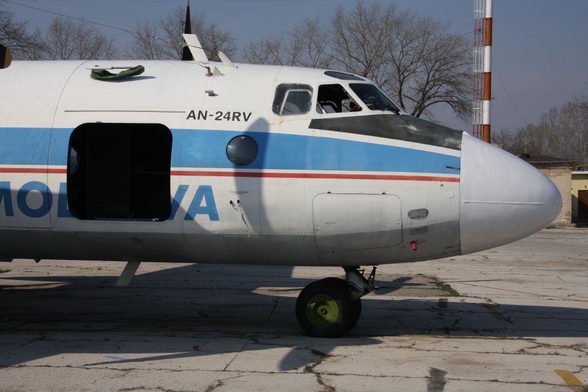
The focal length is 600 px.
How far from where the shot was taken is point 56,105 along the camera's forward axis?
818 centimetres

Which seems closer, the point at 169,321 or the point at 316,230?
the point at 316,230

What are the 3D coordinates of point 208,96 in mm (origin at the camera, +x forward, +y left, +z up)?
(8094, 1149, 1339)

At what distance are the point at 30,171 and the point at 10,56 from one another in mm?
1559

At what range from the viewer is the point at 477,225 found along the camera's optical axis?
7488 millimetres

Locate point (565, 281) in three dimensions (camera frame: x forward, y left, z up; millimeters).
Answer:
(14031, -6338, -1999)

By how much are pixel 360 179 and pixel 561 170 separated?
1272 inches

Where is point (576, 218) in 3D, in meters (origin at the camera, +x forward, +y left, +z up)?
(42.19, -19.82, -1.57)

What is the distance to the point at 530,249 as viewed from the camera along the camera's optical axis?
21734mm

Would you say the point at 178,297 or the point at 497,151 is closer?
the point at 497,151

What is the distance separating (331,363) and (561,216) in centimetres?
3262

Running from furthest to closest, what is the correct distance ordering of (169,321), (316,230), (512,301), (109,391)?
(512,301), (169,321), (316,230), (109,391)

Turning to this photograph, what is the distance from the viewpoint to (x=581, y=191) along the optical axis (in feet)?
139

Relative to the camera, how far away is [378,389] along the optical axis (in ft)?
20.4

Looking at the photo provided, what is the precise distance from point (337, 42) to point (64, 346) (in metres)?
42.5

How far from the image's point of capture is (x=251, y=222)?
306 inches

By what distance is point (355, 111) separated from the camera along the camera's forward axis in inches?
315

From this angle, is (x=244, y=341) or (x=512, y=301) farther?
(x=512, y=301)

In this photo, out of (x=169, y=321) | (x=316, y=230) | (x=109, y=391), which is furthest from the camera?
(x=169, y=321)

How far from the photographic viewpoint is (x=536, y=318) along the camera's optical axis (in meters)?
9.80

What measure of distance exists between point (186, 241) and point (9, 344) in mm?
2621

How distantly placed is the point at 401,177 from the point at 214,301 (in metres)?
5.18

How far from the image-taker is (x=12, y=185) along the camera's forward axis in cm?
802
